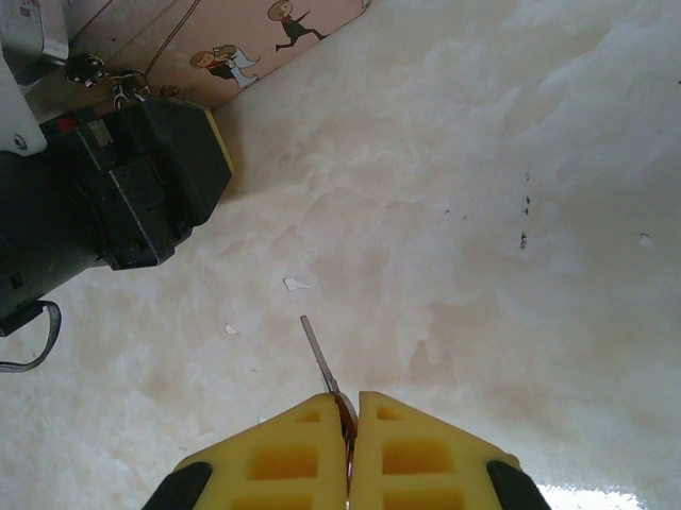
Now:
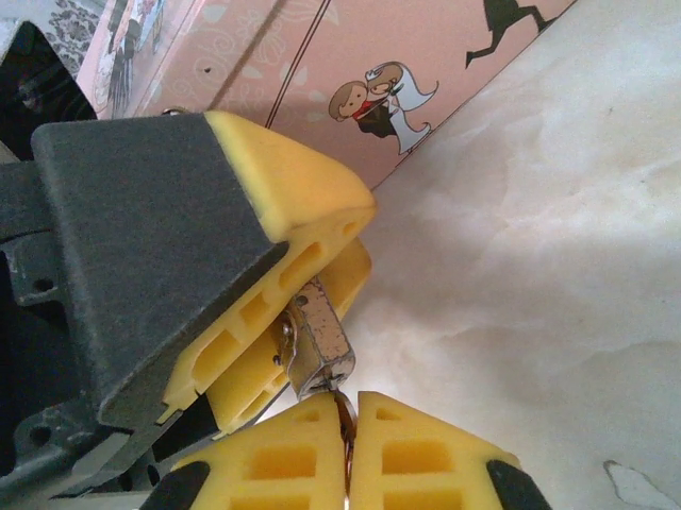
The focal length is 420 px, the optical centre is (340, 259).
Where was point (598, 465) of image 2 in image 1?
[281, 282]
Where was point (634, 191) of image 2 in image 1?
[276, 167]
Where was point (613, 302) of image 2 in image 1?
[276, 215]
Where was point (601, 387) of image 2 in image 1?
[278, 251]
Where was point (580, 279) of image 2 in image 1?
[265, 209]
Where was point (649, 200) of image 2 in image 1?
[280, 170]
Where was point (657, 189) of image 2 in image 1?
[282, 165]
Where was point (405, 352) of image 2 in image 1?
[205, 267]
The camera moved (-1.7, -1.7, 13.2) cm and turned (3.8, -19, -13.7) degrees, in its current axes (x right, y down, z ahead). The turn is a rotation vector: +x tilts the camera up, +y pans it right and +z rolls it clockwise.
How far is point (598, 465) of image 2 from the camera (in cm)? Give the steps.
Match in image 1: (281, 282)
Lens distortion: small
Corrected for the turn = (281, 282) rotated by (-3.8, 19, 13.7) degrees = (413, 312)
Parallax in x = 413 - 598 = -185 px
Pixels from centre = 413 - 340 = 73 px
Depth = (focal length * move right - pixels from centre * move ahead) / parallax = (420 * (-1.7) - 73 * 13.2) / (-185) = (-714 - 963.6) / (-185) = -1677.6 / (-185) = 9.1 cm
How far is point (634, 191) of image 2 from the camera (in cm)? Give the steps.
Match in image 1: (276, 167)
Lens distortion: small
Corrected for the turn = (276, 167) rotated by (-3.8, 19, 13.7) degrees = (436, 199)
Parallax in x = 436 - 634 = -198 px
Pixels from centre = 436 - 340 = 96 px
Depth = (focal length * move right - pixels from centre * move ahead) / parallax = (420 * (-1.7) - 96 * 13.2) / (-198) = (-714 - 1267.2) / (-198) = -1981.2 / (-198) = 10.0 cm
